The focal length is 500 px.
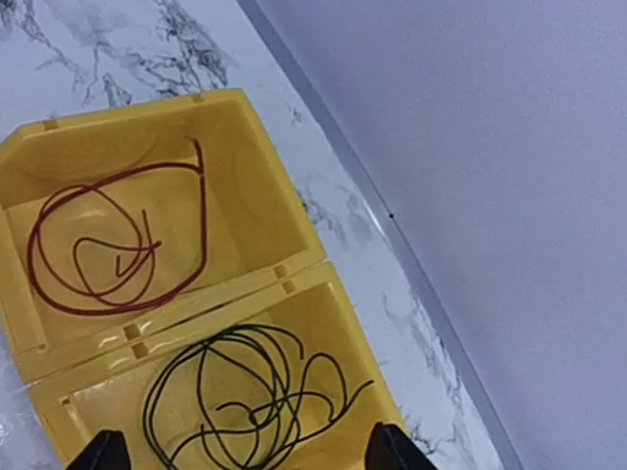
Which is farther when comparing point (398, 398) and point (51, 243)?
point (398, 398)

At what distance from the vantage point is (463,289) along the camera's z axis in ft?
1.428

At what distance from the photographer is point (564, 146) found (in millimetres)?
321

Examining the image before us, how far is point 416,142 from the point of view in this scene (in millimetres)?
410

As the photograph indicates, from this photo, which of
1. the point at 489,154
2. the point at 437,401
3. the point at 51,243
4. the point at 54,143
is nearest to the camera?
the point at 54,143

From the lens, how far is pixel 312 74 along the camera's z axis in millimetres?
458

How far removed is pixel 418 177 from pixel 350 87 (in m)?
0.100

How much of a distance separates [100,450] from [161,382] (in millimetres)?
217

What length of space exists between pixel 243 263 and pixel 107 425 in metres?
0.142

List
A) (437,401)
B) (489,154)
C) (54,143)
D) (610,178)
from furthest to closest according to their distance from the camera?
(437,401), (489,154), (610,178), (54,143)

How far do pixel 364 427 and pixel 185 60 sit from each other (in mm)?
307

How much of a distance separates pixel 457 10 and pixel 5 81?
333 mm

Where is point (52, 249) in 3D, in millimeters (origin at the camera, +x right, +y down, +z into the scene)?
(-158, 11, 275)

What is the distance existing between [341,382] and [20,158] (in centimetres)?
22.0

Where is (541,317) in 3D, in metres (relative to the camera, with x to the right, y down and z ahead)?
(0.191, 0.070, 0.385)

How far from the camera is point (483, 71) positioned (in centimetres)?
34.1

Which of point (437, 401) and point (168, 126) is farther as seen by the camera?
point (437, 401)

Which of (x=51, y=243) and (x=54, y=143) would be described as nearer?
(x=54, y=143)

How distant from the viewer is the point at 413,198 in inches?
17.16

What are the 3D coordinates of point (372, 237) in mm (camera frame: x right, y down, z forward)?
(50, 3, 421)

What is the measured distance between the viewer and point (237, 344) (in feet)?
1.053

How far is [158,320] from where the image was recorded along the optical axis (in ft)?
0.735

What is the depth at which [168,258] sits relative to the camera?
0.315 meters
